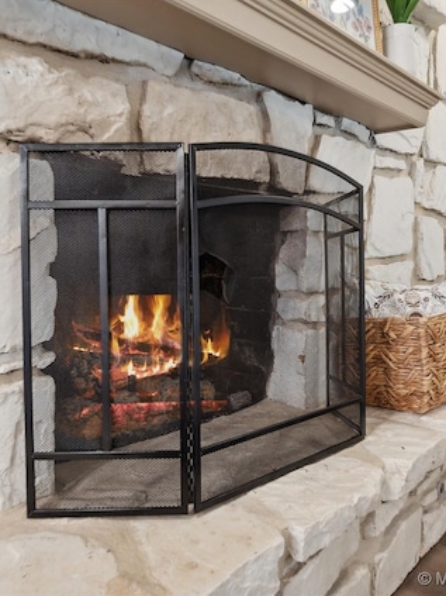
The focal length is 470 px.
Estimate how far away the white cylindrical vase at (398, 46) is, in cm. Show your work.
Edge pixels: (406, 22), (406, 72)
Actual size: about 16.4 cm
Size in the image = 72 - 22 = 50 px
Depth = focal length * actual size / size in the image = 470 * 16.4 / 50 = 154.2 cm
